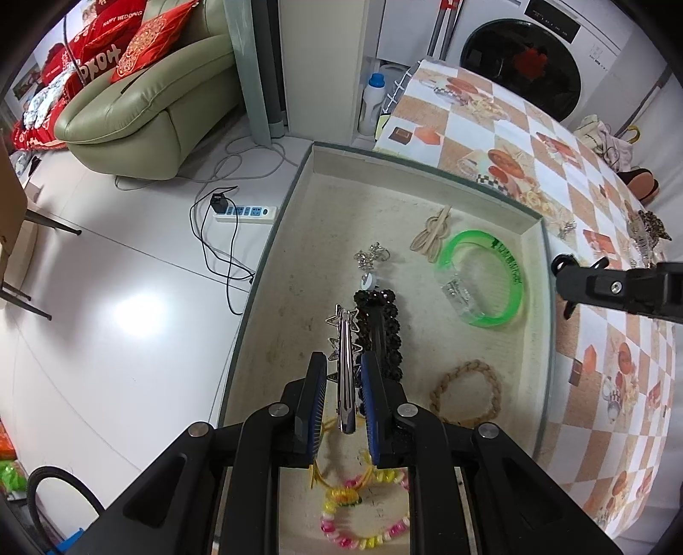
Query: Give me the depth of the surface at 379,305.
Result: Approximately 16.8 centimetres.
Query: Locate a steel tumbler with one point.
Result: I can't tell, because I don't see any steel tumbler.
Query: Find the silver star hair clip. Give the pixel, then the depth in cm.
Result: 343,363, 12.4 centimetres
